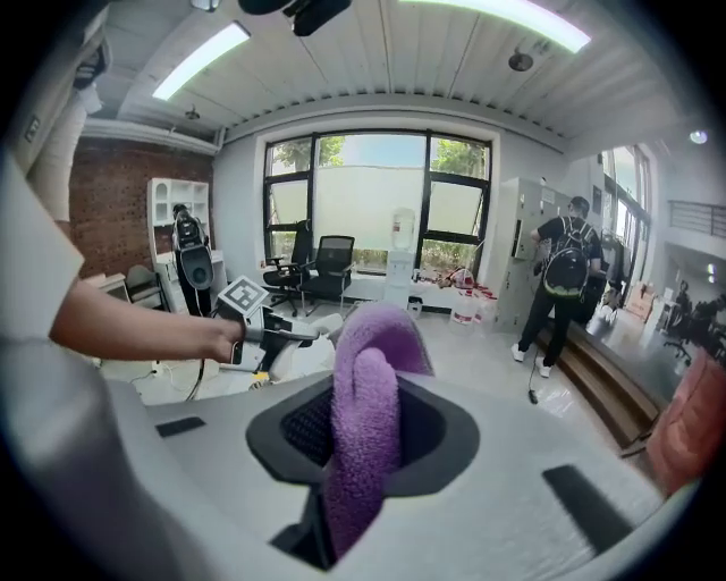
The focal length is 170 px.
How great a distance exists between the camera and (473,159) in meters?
1.91

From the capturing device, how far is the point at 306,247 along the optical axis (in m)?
2.21

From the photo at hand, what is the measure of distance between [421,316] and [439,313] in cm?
29.3

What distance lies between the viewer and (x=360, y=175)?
2300mm

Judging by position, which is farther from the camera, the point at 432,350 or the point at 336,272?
the point at 336,272

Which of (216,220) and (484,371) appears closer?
(484,371)

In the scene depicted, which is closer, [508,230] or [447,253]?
[508,230]

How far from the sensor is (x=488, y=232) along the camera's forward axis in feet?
6.68

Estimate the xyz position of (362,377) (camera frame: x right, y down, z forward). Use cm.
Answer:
(-0.1, 4.5, 7.8)

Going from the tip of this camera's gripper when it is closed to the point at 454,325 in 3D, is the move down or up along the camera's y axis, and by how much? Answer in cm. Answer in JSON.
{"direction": "down", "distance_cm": 41.1}

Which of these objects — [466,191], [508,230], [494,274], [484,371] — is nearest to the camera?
[484,371]

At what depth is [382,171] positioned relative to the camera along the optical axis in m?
2.23

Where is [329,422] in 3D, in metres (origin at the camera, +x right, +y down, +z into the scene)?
(-0.020, 0.077, 0.079)

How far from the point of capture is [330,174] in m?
2.36

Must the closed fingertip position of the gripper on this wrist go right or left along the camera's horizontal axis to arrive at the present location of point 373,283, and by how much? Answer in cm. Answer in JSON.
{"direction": "right", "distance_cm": 12.6}

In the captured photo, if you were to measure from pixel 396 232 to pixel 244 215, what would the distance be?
8.430ft

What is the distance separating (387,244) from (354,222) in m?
0.60

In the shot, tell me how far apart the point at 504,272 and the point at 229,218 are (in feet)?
14.07

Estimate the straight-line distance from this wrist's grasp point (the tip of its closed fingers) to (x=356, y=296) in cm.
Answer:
235.5

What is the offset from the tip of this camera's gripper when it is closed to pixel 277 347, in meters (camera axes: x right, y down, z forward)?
(-0.152, 0.060, 0.173)

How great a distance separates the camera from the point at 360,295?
8.000ft

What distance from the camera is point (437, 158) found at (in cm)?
201.6

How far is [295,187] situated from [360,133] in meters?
1.34

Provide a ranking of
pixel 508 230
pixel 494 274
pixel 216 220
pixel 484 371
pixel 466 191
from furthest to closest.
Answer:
pixel 216 220 > pixel 466 191 > pixel 494 274 > pixel 508 230 > pixel 484 371

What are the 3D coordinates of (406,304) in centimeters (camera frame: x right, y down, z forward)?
(51.5, 23.9, 208.3)

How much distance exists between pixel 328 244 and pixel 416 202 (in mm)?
1392

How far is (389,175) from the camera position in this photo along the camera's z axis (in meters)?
2.23
